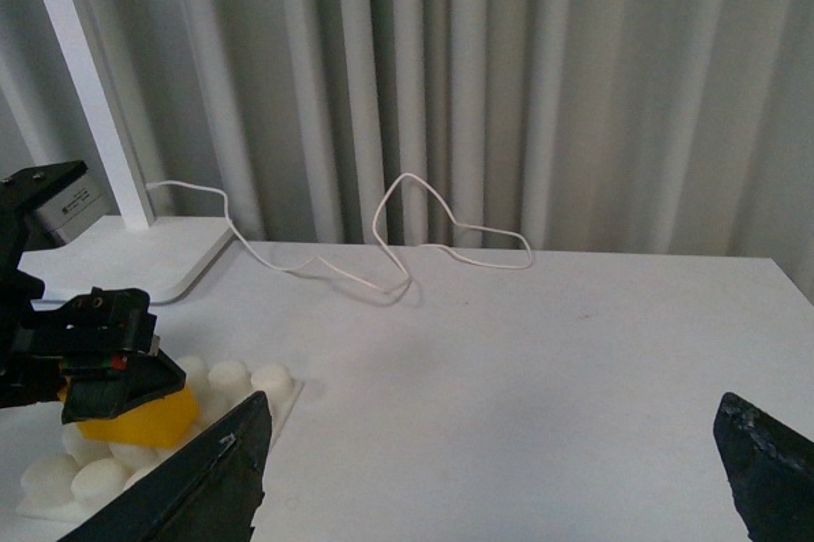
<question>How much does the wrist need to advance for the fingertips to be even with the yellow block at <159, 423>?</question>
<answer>15.2 cm</answer>
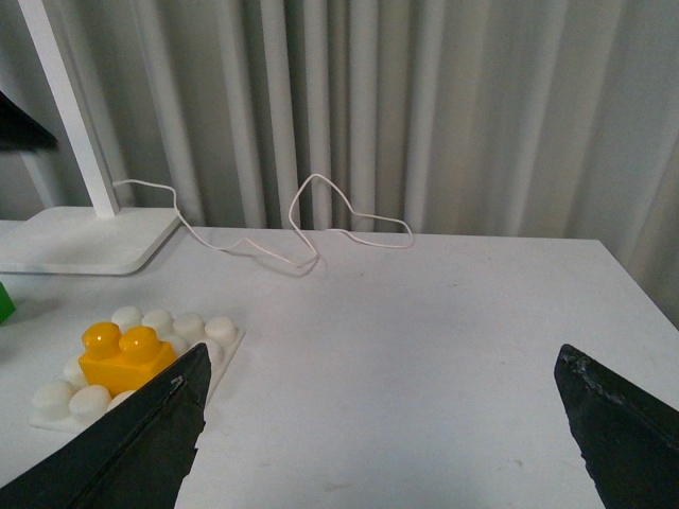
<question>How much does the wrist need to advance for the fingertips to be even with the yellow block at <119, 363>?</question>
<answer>15.2 cm</answer>
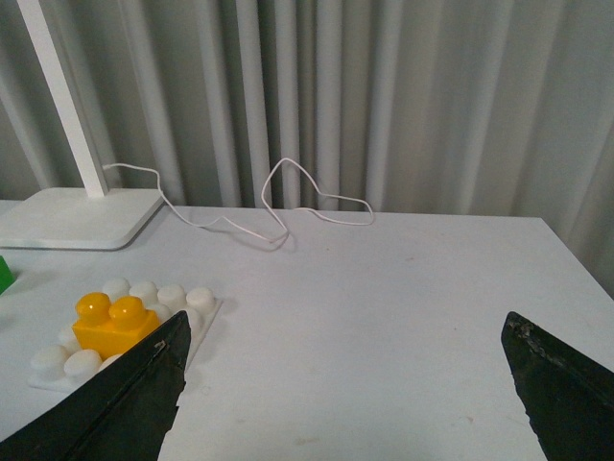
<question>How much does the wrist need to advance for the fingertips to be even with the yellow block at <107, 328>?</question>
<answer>15.3 cm</answer>
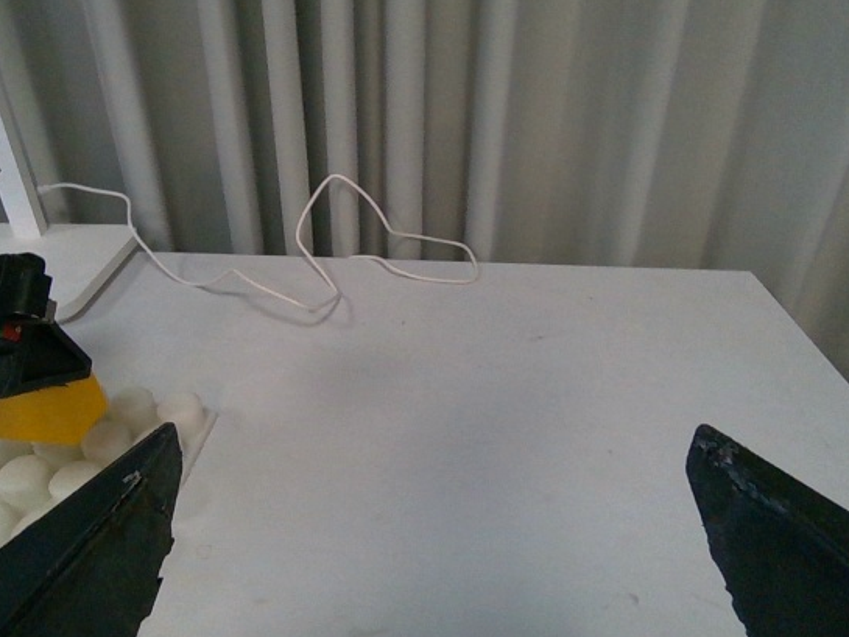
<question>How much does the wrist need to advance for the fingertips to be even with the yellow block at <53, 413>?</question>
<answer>16.4 cm</answer>
